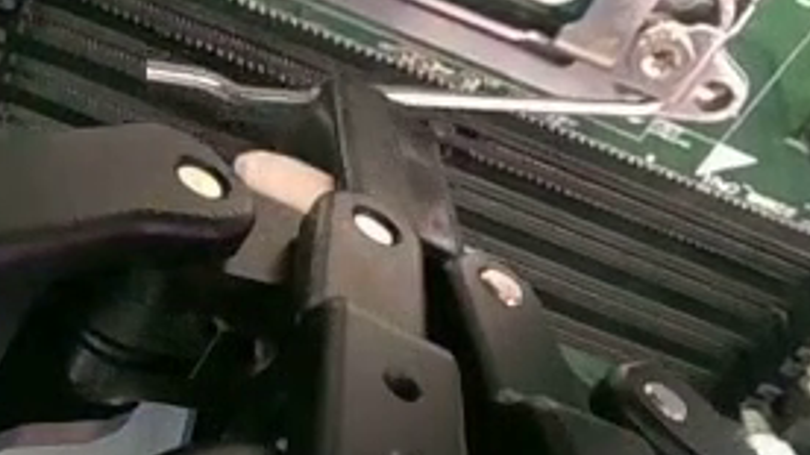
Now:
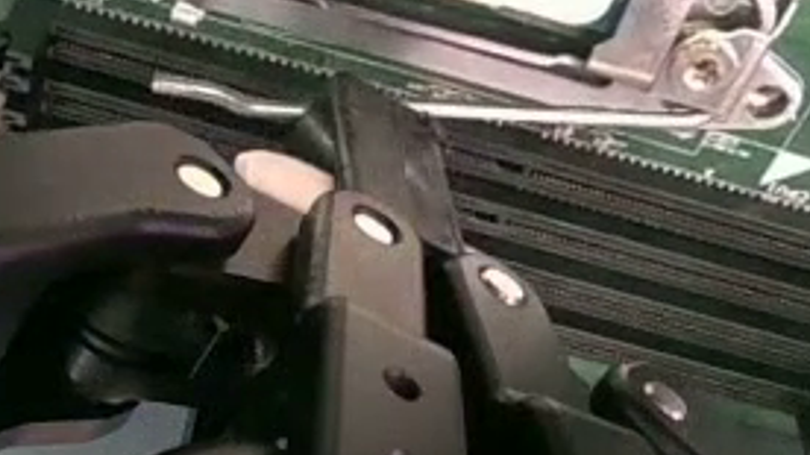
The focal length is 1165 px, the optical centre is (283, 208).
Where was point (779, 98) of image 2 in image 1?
[725, 94]
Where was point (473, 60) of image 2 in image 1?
[446, 26]
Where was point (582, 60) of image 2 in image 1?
[549, 37]
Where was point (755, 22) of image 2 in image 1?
[714, 19]
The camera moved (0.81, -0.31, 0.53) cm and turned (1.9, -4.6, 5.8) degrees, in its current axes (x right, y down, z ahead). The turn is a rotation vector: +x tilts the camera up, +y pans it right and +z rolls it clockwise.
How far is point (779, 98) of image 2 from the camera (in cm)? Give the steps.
In image 1: (725, 94)
Lens distortion: small
Without the rotation = (725, 94) rotated by (-1.9, 4.6, -5.8) degrees = (821, 79)
Disparity in x = 821 - 779 = 42 px
Pixels from centre = 821 - 283 = 538 px
Depth = (focal length * move right - pixels from centre * move ahead) / disparity = (1165 * 0.81 - 538 * 0.53) / 42 = (943.65 - 285.14) / 42 = 658.51 / 42 = 15.7 cm
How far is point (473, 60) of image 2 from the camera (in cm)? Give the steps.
In image 1: (446, 26)
Lens distortion: small
Without the rotation = (446, 26) rotated by (-1.9, 4.6, -5.8) degrees = (524, 43)
Disparity in x = 524 - 473 = 51 px
Pixels from centre = 524 - 283 = 241 px
Depth = (focal length * move right - pixels from centre * move ahead) / disparity = (1165 * 0.81 - 241 * 0.53) / 51 = (943.65 - 127.73) / 51 = 815.92 / 51 = 16.0 cm
